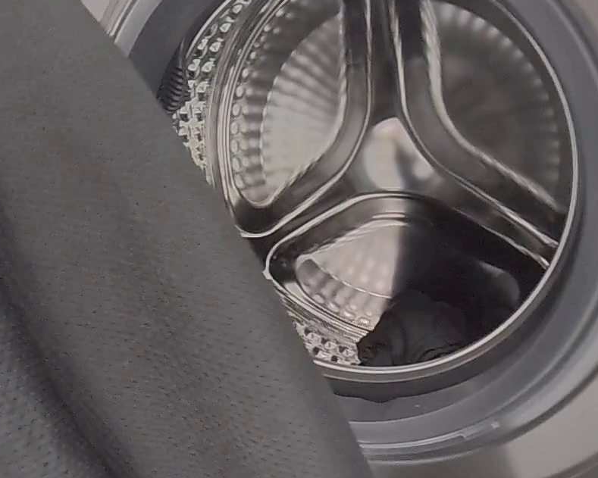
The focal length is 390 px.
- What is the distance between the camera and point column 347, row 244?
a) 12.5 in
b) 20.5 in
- b)
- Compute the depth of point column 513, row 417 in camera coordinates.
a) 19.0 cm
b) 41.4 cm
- a)
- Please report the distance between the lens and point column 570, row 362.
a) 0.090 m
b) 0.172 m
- b)
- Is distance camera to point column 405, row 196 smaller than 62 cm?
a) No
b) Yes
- b)
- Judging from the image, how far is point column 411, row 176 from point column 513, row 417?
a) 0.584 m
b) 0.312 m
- b)
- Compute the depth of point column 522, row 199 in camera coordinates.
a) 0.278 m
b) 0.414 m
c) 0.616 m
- b)
